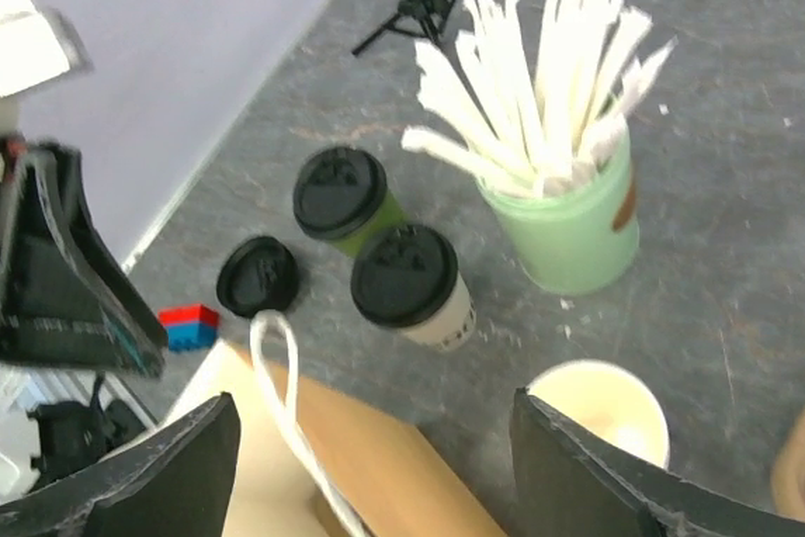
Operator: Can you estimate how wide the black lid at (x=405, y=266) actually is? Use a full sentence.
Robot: A grasp on the black lid at (x=405, y=266) requires a jaw opening of about 86 millimeters.
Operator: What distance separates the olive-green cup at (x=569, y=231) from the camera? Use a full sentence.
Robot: The depth at the olive-green cup at (x=569, y=231) is 431 millimeters.
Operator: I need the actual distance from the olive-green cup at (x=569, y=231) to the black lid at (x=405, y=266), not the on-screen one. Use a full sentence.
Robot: As the crow flies, the olive-green cup at (x=569, y=231) to the black lid at (x=405, y=266) is 125 millimeters.
